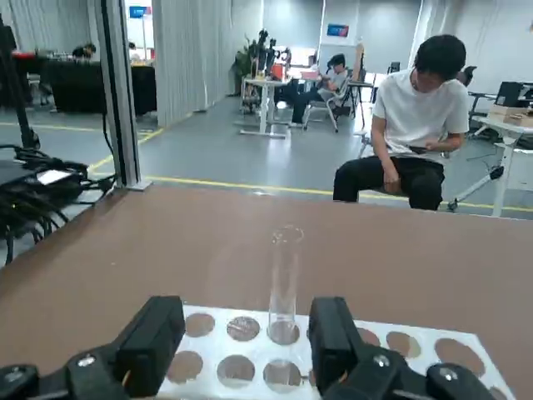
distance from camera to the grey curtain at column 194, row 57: 5266 mm
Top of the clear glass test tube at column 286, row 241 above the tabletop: 182 mm
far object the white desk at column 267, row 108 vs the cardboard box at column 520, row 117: the white desk
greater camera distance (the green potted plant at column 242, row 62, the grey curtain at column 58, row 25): the green potted plant
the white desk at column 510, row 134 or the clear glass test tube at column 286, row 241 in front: the clear glass test tube
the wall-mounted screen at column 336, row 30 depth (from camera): 6033 mm
